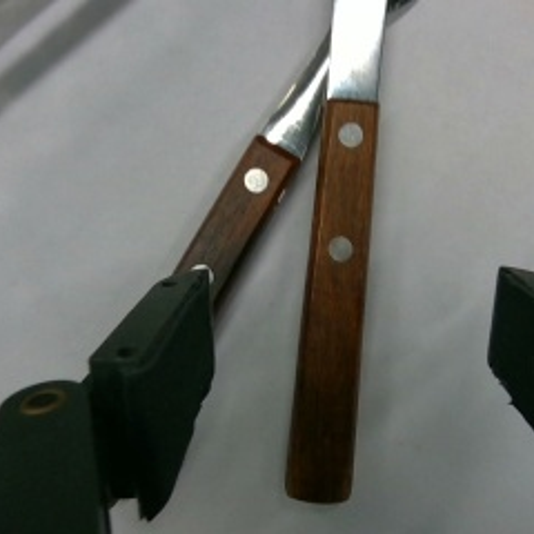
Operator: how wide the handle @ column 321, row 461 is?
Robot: About 1.4 cm, judging by the image.
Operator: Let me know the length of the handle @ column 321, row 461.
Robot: It's about 9.6 cm long.
